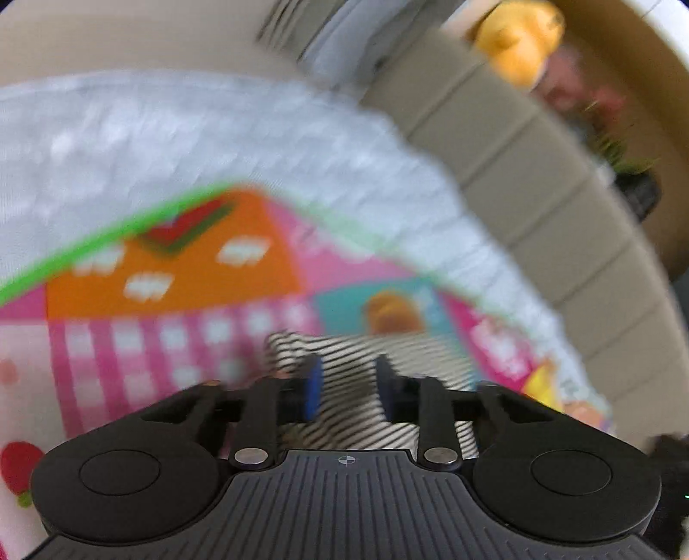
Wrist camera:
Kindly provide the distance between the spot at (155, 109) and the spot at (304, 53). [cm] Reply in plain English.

From the spot at (155, 109) to the spot at (304, 53) it is 125.2 cm.

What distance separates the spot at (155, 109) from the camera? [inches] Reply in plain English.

The depth of the spot at (155, 109) is 10.6 in.

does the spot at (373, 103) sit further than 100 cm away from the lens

no

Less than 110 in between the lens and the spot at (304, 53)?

yes

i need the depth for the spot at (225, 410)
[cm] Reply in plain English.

The camera is separated from the spot at (225, 410) by 8.5 cm.

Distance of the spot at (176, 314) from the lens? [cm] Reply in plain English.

Relative to the camera, the spot at (176, 314) sits at a depth of 17.6 cm.

